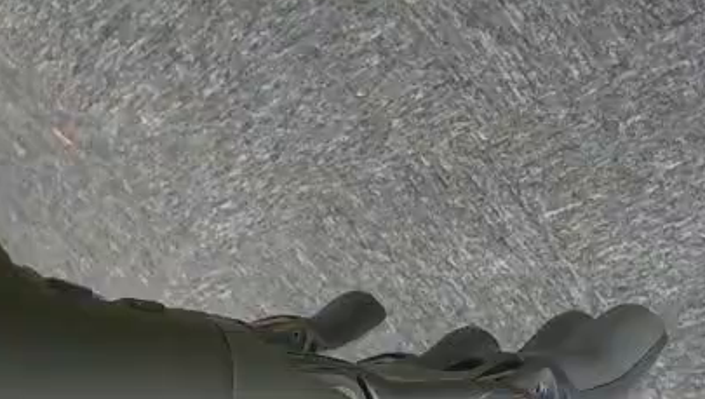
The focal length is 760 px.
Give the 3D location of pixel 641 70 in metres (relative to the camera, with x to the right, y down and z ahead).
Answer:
(0.263, -0.117, 0.659)

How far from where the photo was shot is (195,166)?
994 mm

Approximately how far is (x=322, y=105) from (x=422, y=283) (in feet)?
0.842

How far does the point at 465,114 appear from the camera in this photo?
769mm

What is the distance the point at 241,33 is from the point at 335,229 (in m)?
0.260

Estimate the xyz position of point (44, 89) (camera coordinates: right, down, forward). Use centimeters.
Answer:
(-39.1, -14.0, 103.7)

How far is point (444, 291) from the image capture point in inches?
36.62

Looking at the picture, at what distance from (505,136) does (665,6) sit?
0.684 ft

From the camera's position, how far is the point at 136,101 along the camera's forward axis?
0.972 meters

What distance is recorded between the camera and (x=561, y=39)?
0.678 m

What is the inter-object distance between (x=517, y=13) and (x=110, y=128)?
0.576 m

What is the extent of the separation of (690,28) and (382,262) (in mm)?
471

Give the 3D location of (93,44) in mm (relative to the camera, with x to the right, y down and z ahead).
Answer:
(-302, -183, 949)

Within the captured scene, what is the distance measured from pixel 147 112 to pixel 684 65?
639 millimetres

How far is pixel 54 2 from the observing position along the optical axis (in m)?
0.937

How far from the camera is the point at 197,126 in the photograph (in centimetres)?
95.2

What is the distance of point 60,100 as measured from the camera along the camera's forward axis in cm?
103.5

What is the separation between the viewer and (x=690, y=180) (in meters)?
0.696
